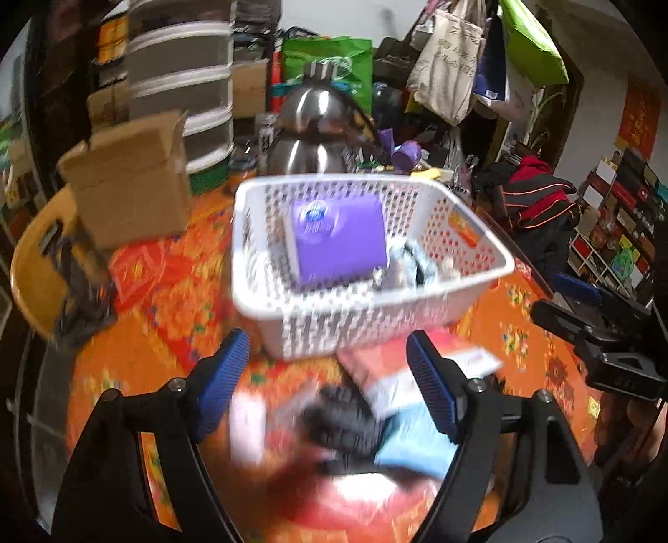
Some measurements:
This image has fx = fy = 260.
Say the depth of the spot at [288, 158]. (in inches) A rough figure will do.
Roughly 17 inches from the viewpoint.
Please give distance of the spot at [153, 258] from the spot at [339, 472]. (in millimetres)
Around 455 millimetres, point to point.
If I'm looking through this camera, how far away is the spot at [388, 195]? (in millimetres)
Its depth is about 418 millimetres.
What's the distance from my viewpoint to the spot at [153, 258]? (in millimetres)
I'd say 405 millimetres.
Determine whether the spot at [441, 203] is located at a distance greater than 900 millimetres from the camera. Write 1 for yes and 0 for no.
0
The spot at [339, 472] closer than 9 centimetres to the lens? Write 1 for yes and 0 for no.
0
